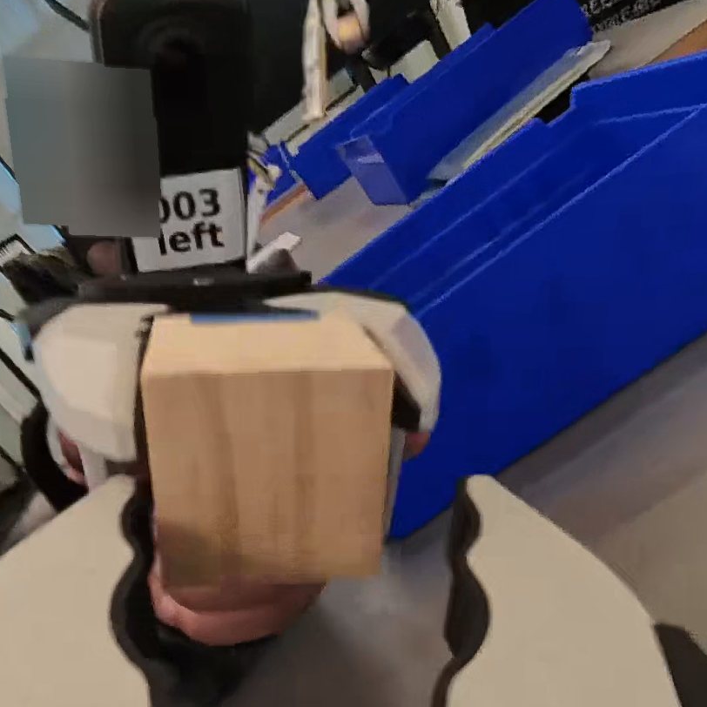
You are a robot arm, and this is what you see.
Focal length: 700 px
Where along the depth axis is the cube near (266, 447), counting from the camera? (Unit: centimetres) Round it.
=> 11 cm
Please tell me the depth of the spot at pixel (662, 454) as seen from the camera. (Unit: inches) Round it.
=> 13 in
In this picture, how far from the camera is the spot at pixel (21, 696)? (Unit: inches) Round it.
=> 3 in
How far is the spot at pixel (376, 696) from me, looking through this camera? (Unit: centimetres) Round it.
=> 28 cm
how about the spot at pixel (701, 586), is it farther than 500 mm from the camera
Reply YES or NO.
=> NO
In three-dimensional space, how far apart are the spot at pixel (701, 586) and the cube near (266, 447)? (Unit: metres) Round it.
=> 0.21 m
